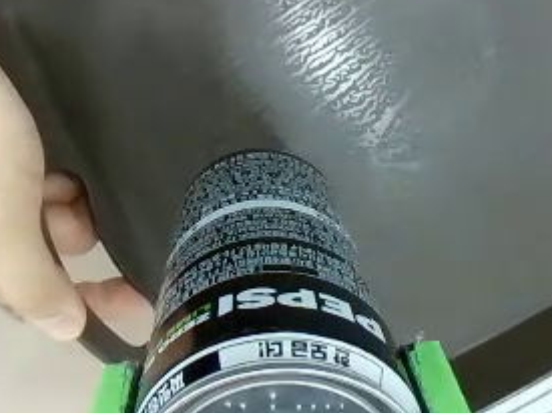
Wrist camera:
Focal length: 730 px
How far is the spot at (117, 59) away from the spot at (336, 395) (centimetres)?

Looks like 21.6 cm.

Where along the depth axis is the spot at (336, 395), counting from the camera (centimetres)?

12.0 cm, roughly.

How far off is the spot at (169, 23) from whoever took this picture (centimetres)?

It's about 29.7 cm away.

